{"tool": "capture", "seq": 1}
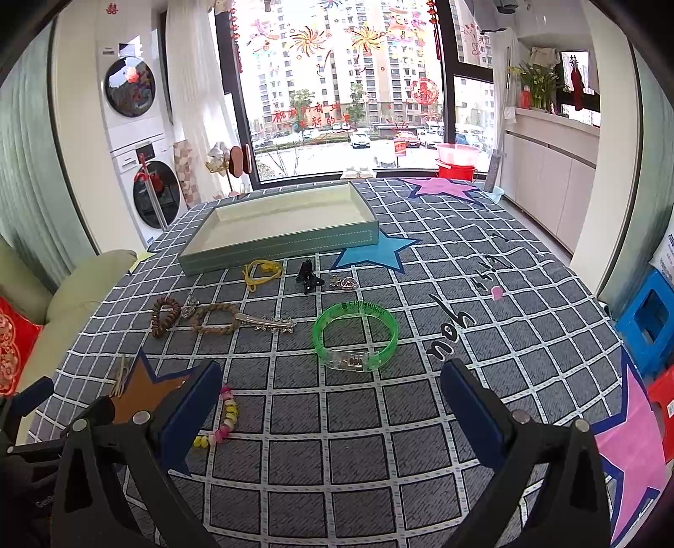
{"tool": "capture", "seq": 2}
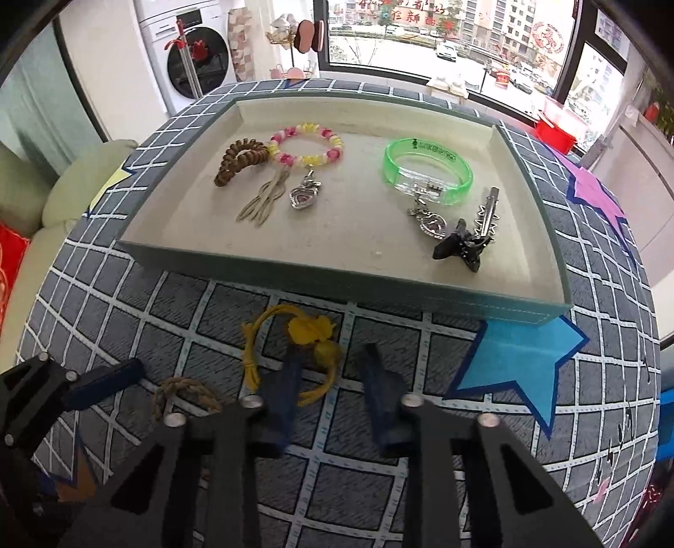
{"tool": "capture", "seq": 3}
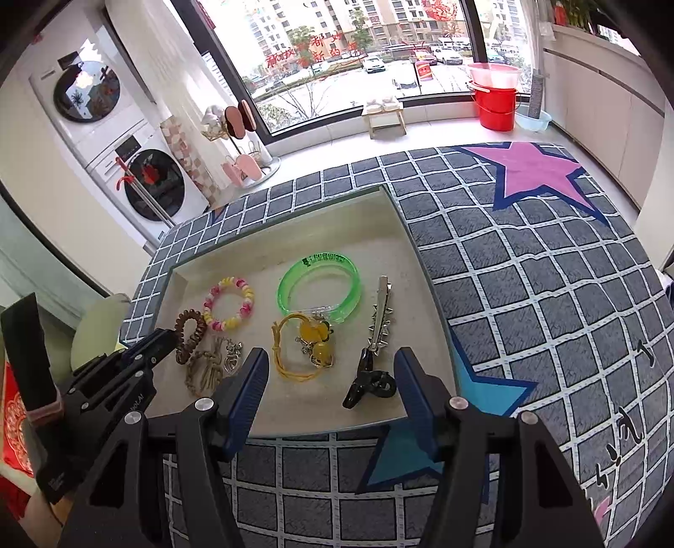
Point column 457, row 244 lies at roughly twenty-two centimetres from the camera.
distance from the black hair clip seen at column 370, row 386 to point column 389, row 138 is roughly one hundred seventy-five centimetres
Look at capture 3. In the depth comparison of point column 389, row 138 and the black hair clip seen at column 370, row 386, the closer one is the black hair clip seen at column 370, row 386.
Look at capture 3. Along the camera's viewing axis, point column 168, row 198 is one hundred thirty-eight centimetres out.
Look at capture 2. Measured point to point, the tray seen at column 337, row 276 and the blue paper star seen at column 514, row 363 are twelve centimetres apart.
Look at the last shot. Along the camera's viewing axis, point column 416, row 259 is nineteen centimetres out.
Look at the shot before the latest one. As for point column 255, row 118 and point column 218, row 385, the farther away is point column 255, row 118.
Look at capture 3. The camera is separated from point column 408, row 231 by twenty centimetres.
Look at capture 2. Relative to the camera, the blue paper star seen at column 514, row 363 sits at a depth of twelve centimetres.
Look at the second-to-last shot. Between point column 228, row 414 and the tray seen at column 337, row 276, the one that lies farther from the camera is the tray seen at column 337, row 276.
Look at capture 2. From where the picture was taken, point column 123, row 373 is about eleven centimetres away.
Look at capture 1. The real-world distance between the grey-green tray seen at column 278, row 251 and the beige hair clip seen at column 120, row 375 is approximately twenty-six centimetres.
